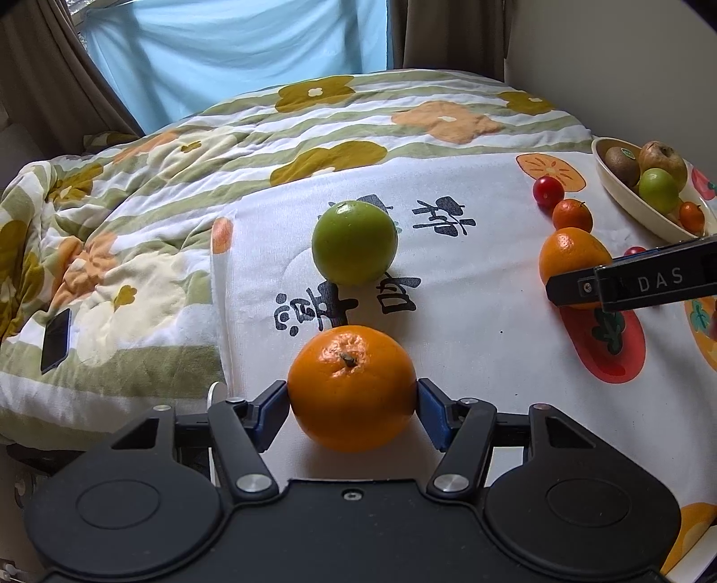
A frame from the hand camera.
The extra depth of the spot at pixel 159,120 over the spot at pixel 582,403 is 99.1 centimetres.
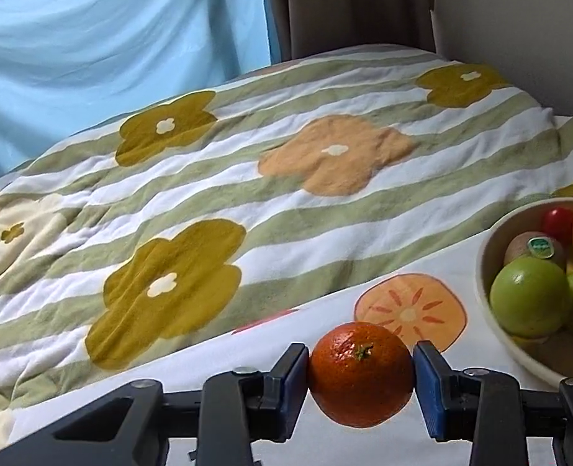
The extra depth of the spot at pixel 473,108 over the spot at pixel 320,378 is 76.2 centimetres.
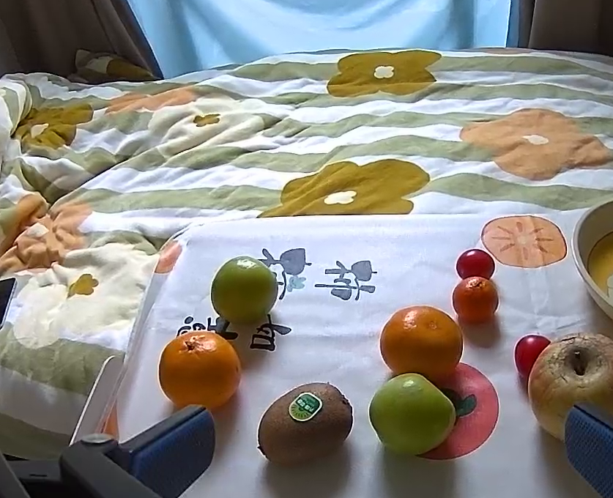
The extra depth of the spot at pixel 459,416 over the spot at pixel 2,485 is 27.6 centimetres.
